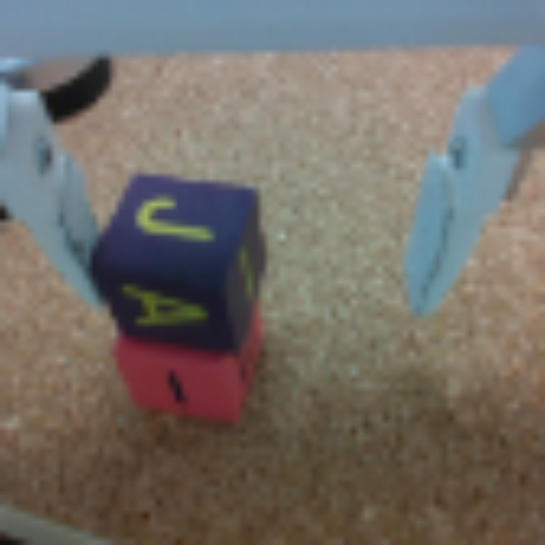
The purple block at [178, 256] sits 17 cm from the camera.
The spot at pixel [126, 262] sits 17 cm from the camera.
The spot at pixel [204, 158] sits 30 cm from the camera.
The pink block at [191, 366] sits 19 cm from the camera.
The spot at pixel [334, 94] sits 32 cm from the camera.
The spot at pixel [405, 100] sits 31 cm from the camera.
